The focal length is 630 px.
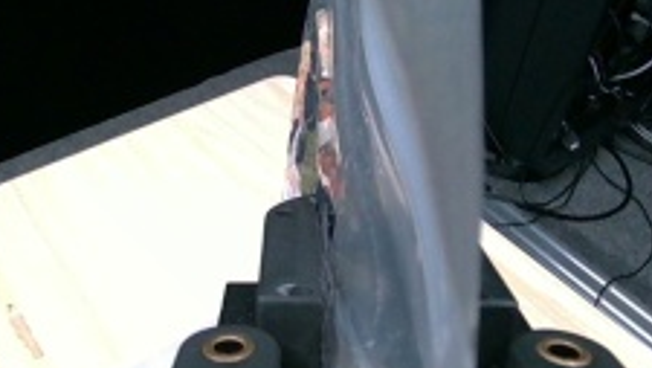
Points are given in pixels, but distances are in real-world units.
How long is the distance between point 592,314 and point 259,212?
0.241 m

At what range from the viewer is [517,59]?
1.353 meters

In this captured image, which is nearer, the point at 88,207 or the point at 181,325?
the point at 181,325

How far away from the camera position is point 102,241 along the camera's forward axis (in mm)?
439

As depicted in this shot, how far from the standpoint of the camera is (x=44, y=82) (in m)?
0.642

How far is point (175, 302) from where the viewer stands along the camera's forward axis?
40.5 centimetres

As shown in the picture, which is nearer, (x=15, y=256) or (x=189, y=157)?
(x=15, y=256)

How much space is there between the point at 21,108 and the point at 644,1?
1.402 metres

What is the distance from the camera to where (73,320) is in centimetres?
38.9

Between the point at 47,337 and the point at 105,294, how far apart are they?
0.147ft

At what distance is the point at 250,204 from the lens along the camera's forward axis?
18.77 inches

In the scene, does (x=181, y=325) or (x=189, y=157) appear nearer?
(x=181, y=325)

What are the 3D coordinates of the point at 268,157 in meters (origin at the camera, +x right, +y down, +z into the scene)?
(-0.048, -0.021, 0.517)

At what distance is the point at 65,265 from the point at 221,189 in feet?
0.419

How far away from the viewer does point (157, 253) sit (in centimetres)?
43.4

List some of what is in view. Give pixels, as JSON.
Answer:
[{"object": "bag", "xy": [398, 146]}]

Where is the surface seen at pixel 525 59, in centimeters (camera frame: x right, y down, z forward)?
(41.4, -25.8, 133.9)

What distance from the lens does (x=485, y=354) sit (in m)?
0.080
